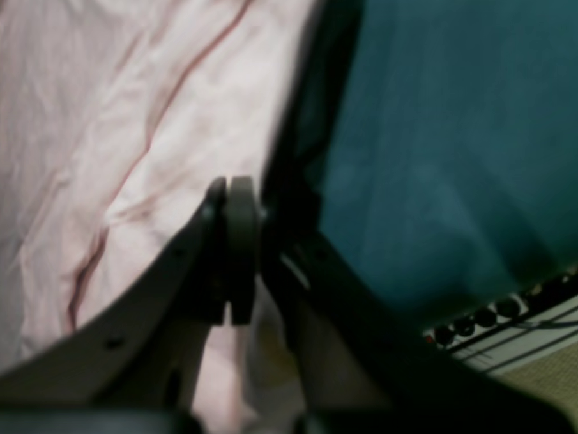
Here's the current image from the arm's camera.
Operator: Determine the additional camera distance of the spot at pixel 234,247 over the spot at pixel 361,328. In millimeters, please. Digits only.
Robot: 31
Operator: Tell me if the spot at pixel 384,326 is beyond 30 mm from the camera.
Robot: Yes.
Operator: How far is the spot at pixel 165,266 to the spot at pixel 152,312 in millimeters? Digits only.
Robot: 16
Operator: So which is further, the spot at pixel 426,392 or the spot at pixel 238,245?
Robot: spot at pixel 238,245
